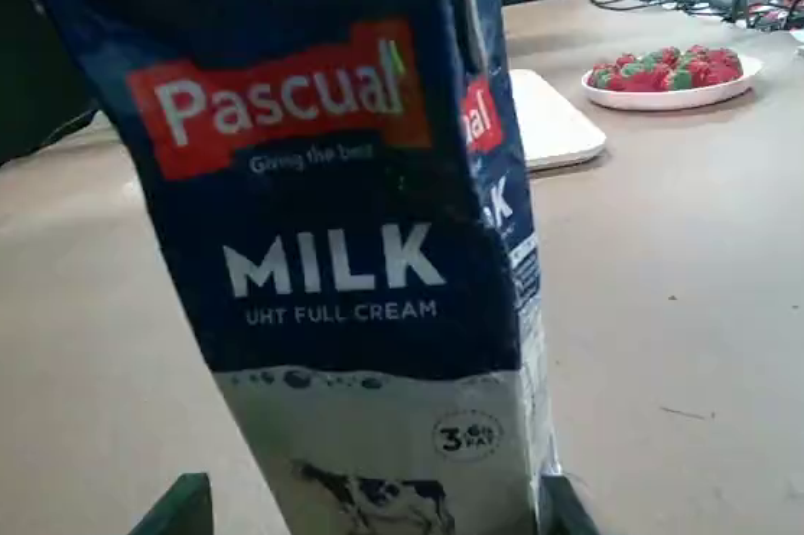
Find how much the milk carton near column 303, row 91 is above or below the end effector axis, per the wrist camera. (Unit: millimetres) Reply in plain English. Answer: Should be 93 mm up.
How far left/right must the TCP travel to sit in line with the milk carton? (Unit: millimetres) Reply in plain English. Answer: Roughly 8 mm left.
